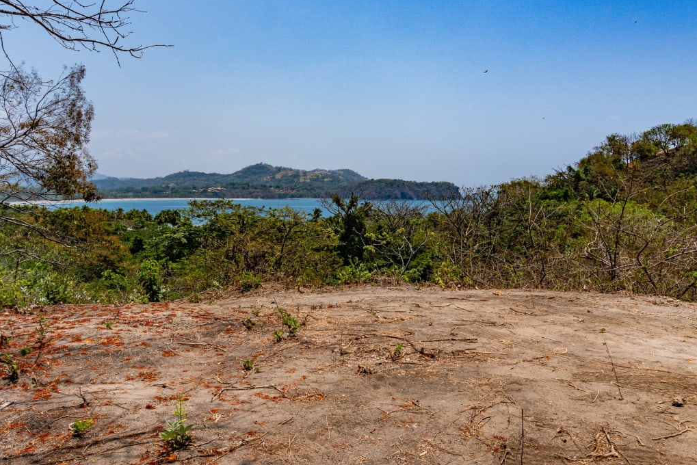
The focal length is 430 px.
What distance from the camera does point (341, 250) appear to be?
53.6ft

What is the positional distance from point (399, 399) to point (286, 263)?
10033 millimetres

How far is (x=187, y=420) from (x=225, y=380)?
760 mm

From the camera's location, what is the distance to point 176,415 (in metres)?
2.99

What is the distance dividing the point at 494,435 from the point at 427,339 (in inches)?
78.1

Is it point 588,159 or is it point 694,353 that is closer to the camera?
point 694,353

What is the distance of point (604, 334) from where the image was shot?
5120mm

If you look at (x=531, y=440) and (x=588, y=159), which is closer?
(x=531, y=440)

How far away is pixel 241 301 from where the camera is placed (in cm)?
719

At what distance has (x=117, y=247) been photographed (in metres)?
15.7

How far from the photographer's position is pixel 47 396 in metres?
3.30

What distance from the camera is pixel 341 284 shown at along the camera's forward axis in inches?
360

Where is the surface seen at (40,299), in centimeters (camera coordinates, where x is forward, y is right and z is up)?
(721, -512, -111)

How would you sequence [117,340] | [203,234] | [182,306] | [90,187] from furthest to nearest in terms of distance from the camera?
[203,234]
[90,187]
[182,306]
[117,340]

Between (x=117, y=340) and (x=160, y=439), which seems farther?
(x=117, y=340)

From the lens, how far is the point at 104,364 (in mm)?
4051

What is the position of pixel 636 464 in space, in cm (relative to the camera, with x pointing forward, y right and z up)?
(263, 172, -138)

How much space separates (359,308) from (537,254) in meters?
6.16

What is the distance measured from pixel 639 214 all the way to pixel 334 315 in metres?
9.45

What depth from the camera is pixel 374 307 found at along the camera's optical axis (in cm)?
657

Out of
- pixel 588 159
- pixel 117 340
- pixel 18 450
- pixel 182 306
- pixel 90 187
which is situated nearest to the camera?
pixel 18 450

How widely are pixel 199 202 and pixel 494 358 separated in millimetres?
13858

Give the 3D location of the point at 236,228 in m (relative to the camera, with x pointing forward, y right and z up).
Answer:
(13.58, -3.54, 0.13)
